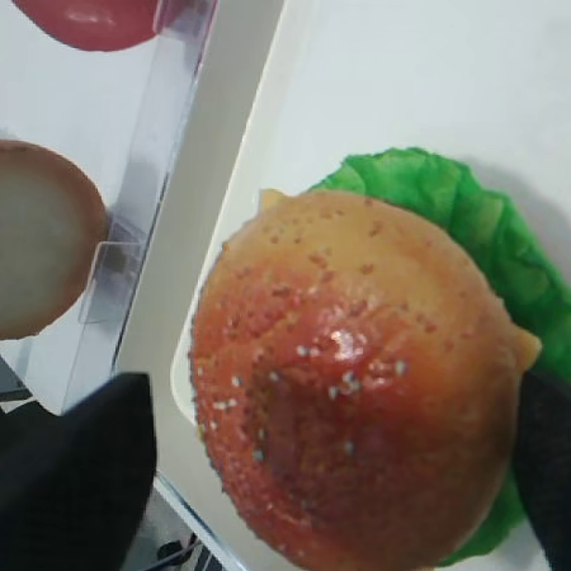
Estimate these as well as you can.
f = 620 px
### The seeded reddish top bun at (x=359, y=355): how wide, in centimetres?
Roughly 7.9cm

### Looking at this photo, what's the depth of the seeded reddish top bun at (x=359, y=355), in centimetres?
Roughly 12.3cm

